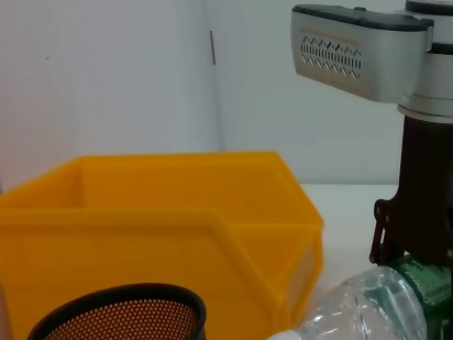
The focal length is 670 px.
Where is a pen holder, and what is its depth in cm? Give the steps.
Location: (115, 329)
Opposite edges: (35, 325), (205, 325)
Size in pixels = 205 - 35 = 170 px
True size ≈ 8.4 cm
Depth = focal length * true size / size in pixels = 670 * 8.4 / 170 = 33.1 cm
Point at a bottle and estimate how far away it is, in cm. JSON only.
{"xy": [368, 325], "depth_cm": 41.4}
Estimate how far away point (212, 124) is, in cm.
86.1
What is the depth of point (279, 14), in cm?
82.4
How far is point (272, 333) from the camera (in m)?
0.43
